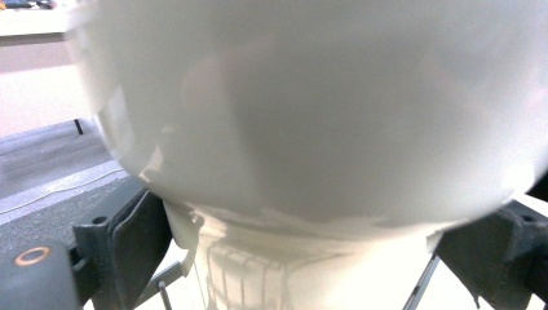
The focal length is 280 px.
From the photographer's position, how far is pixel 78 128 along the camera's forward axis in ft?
6.166

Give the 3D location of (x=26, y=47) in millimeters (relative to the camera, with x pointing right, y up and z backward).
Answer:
(-940, 411, -1058)

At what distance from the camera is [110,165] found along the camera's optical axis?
5.198 ft

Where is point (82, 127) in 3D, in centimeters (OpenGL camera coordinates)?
(-135.6, 19.8, -196.6)

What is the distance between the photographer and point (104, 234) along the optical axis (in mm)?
64

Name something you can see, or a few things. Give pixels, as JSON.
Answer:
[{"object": "tumbler", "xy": [310, 116]}]

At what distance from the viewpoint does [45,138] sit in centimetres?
181.5

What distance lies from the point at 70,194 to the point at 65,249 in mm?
1623

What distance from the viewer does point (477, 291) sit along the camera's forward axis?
0.234ft

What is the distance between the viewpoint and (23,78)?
42.65 inches

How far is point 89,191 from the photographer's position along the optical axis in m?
1.368

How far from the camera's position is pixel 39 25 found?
1.040 meters

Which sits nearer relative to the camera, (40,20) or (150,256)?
(150,256)

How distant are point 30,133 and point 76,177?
29.88 inches

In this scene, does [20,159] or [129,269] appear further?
[20,159]

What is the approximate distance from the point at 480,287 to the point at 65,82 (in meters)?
1.496

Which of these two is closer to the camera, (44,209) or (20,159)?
(44,209)

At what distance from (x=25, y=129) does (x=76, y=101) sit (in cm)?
22.1
